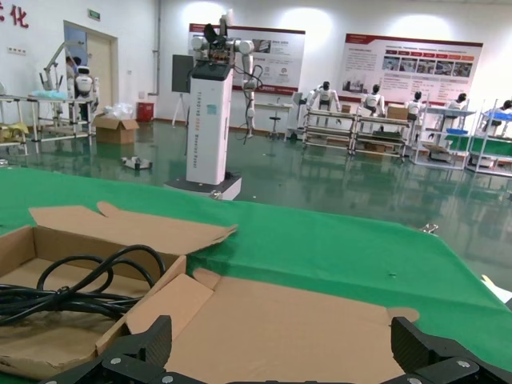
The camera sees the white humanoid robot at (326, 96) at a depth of 244.2 in.
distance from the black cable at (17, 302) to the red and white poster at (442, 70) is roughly 288.3 in
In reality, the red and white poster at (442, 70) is 45.4 in wide.
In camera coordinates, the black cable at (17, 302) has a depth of 12.9 in.
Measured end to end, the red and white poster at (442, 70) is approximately 97.8 in.
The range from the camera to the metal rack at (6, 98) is 149.8 in.
